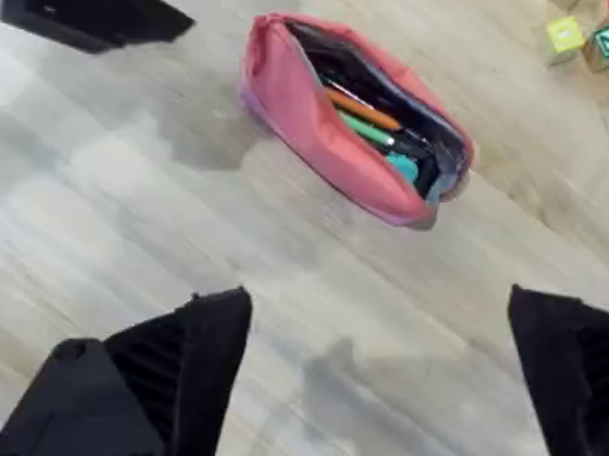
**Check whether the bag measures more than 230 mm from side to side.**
No

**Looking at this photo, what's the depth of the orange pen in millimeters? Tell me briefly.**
The estimated depth of the orange pen from the camera is 501 mm.

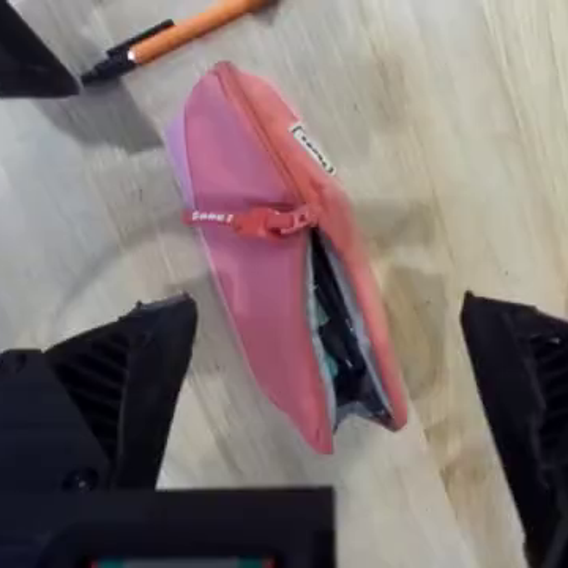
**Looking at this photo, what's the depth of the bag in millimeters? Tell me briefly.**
The estimated depth of the bag from the camera is 286 mm.

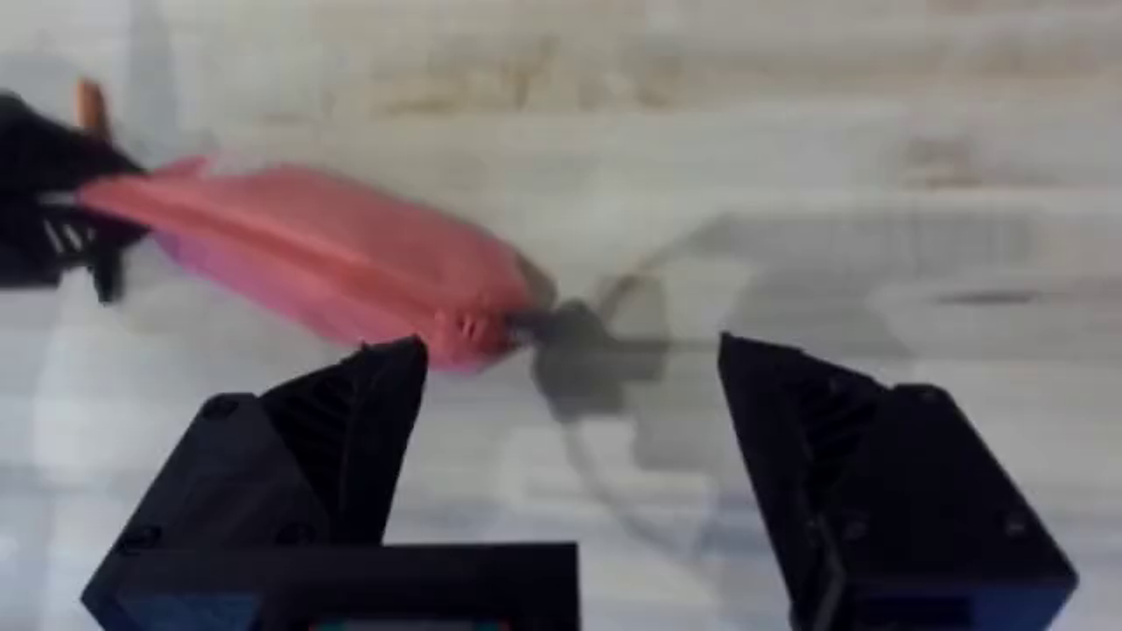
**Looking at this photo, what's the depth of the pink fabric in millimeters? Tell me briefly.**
The estimated depth of the pink fabric from the camera is 292 mm.

